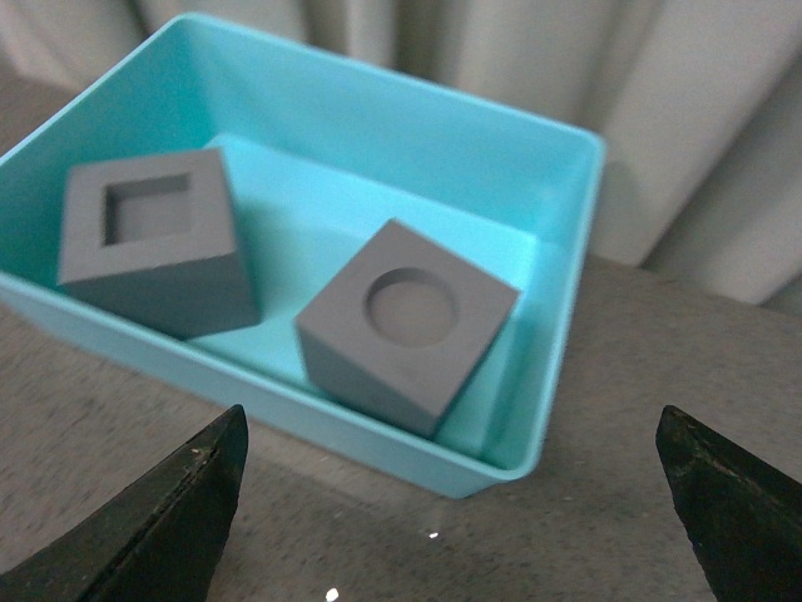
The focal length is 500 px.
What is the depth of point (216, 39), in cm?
36.4
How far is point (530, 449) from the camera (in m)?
0.207
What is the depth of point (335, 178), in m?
0.419
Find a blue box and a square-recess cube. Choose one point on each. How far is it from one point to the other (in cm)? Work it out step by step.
Blue box: at (338, 144), depth ≈ 40.1 cm
Square-recess cube: at (152, 253), depth ≈ 27.0 cm
Gap in the image plane ≈ 13.2 cm
Depth gap = 40.1 − 27.0 = 13.1 cm
Total distance = √(gap in the image plane² + depth gap²) = √(13.2² + 13.1²) = 18.6 cm
